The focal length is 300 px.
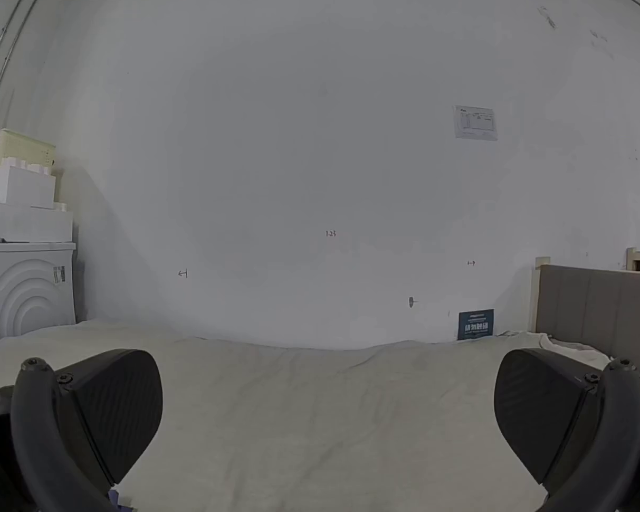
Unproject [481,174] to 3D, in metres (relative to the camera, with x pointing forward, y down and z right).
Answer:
(1.171, -0.342, 0.725)

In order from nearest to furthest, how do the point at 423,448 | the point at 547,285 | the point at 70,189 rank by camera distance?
the point at 423,448 < the point at 547,285 < the point at 70,189

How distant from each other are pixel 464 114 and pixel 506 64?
0.449 metres

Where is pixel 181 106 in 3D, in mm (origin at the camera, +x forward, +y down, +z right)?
(1202, -687, -671)

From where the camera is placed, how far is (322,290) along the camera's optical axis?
4.020ft

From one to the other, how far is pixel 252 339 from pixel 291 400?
54.0 cm

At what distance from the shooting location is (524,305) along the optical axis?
1196 millimetres

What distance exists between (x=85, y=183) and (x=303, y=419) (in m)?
1.526

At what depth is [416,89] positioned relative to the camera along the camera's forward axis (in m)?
1.158

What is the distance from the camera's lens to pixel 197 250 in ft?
4.057

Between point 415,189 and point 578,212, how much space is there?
93.6 centimetres

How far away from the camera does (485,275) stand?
1197 millimetres

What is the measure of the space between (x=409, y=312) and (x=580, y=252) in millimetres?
984

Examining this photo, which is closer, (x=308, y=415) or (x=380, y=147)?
(x=308, y=415)

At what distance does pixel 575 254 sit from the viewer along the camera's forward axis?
1166mm

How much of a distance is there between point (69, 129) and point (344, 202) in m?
1.640

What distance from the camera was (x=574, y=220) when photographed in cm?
115.6

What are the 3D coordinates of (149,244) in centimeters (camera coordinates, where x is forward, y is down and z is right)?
(124.5, -2.9, -78.6)

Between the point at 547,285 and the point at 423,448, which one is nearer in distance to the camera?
the point at 423,448

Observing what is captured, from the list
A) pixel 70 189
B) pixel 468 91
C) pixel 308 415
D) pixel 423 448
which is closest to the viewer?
pixel 423 448

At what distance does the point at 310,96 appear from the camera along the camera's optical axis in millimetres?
1181

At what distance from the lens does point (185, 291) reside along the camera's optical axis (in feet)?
4.096
